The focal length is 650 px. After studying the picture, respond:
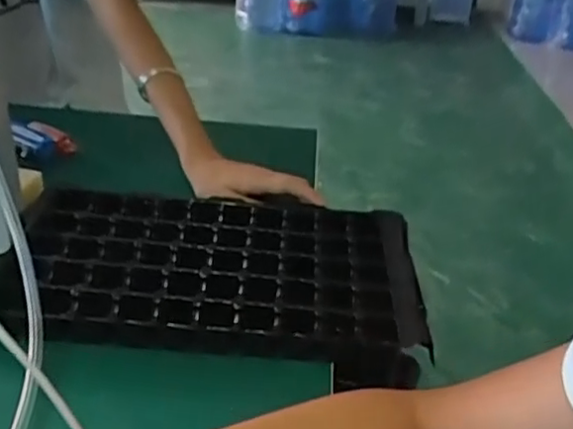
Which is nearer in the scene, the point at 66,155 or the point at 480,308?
the point at 66,155

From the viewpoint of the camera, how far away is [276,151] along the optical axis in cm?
92.0

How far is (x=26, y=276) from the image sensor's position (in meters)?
0.460

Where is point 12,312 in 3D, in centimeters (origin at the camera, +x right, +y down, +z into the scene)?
(-21.7, 7.8, 51.8)

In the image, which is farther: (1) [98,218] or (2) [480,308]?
(2) [480,308]

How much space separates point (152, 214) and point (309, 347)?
22.1cm

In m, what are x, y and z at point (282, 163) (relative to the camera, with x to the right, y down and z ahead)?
(-0.006, -0.075, 0.957)

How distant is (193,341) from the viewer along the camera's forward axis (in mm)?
507

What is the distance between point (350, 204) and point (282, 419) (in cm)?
202.7

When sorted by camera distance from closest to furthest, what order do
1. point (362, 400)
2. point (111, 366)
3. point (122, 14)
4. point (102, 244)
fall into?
point (362, 400) < point (111, 366) < point (102, 244) < point (122, 14)

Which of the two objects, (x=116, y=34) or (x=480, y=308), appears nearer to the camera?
(x=116, y=34)

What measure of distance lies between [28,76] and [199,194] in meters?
0.524

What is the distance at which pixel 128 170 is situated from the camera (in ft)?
2.482

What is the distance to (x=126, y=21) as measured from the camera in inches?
30.68

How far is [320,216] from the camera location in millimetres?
645

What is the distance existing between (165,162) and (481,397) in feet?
1.596

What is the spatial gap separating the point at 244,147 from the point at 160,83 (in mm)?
199

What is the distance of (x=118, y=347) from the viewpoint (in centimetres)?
51.0

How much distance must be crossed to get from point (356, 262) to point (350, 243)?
1.13 inches

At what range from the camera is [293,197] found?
659mm

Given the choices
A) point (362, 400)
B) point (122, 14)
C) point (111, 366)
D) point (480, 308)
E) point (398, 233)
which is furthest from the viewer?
point (480, 308)

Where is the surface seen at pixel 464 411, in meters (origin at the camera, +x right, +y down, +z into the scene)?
(0.099, 0.109, 0.356)

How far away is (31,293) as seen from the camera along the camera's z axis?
458 mm
